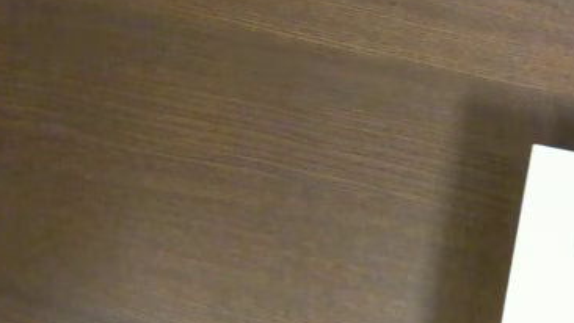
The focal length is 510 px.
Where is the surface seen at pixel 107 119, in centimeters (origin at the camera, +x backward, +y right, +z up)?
(-39.3, -13.5, 3.1)

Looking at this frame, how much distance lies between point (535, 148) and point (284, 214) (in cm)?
18.0

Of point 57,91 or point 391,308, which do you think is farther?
point 57,91

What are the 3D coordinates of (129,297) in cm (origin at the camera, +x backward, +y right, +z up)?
(-37.9, -11.7, -10.1)

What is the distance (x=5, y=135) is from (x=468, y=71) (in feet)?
1.163

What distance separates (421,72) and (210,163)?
0.568 ft

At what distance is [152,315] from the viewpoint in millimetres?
376

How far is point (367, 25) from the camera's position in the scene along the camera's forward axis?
0.392 meters

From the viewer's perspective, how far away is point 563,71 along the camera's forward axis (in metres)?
0.382

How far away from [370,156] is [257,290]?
0.430ft

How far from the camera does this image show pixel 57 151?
0.392 metres

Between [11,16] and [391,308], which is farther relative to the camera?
[11,16]

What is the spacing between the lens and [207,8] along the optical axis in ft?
1.309

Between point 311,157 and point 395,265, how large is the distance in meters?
0.102

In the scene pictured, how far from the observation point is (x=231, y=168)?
0.385 meters

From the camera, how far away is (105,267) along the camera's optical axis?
0.382 m

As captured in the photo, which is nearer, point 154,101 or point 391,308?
point 391,308

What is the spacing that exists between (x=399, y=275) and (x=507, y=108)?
15.0cm

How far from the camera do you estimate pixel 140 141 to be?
0.390m

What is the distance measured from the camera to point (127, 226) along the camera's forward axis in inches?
15.12

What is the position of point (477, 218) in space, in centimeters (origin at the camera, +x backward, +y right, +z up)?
(-37.3, 14.3, -4.3)
